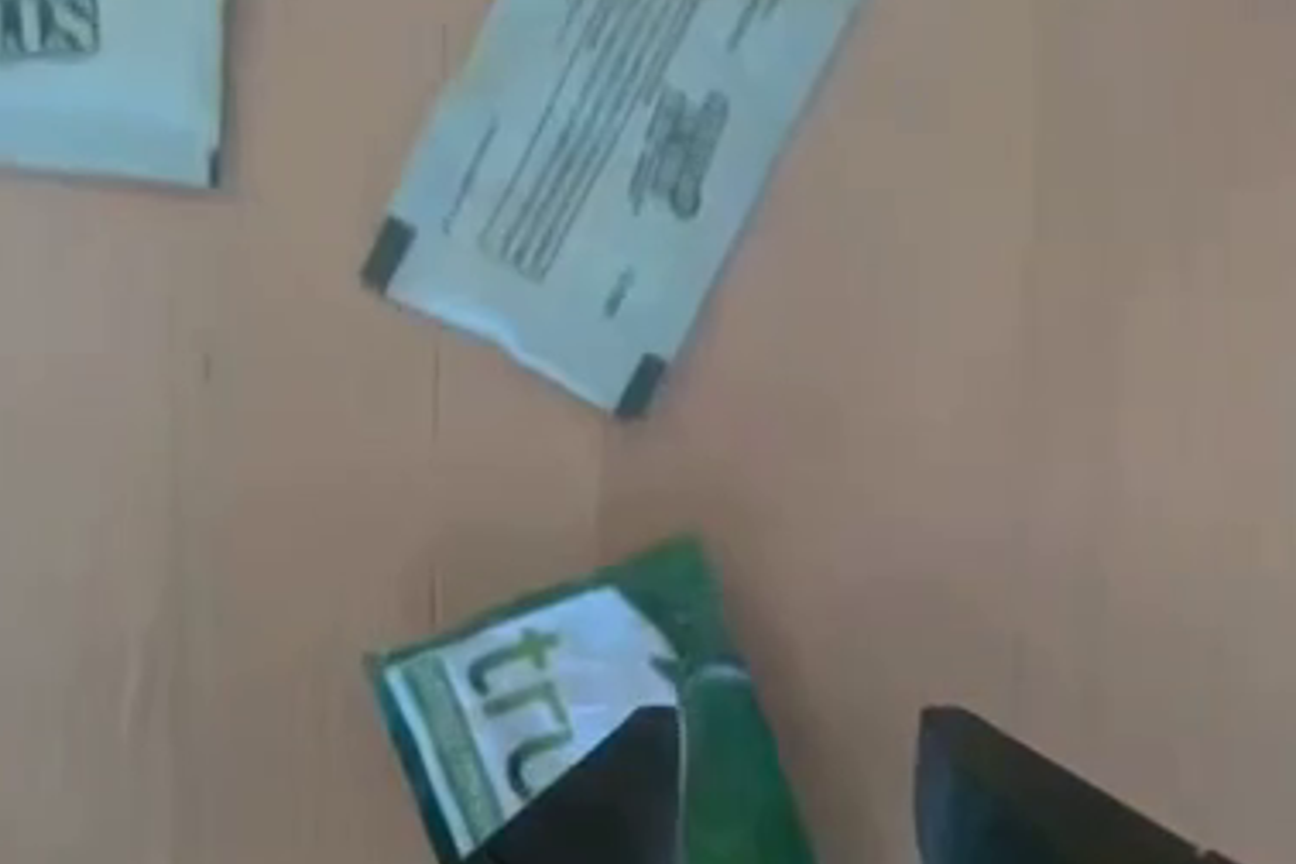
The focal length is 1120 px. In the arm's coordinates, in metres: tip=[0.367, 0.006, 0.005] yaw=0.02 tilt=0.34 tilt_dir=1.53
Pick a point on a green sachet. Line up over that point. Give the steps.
Green sachet: at (752, 810)
Spot straight below the gripper: (763, 751)
Gap right in the picture ≈ -0.001 m
Gap up in the picture ≈ -0.006 m
Picture right, in the arm's axes = (cos(yaw), sin(yaw)) = (cos(0.02), sin(0.02)) = (1.000, 0.020)
Picture up, in the arm's axes = (-sin(yaw), cos(yaw)) = (-0.020, 1.000)
Move = gap right × picture right + gap up × picture up = -0.001 × (1.000, 0.020) + (-0.006) × (-0.020, 1.000) = (-0.001, -0.006) m
Target = tip + move = (0.367, 0.006) + (-0.001, -0.006) = (0.366, 0.000) m
Length of the move = √((-0.001)² + (-0.006)²) = 0.006 m
Lined up before moving (within 0.02 m)? 0.006 < 0.02, so yes
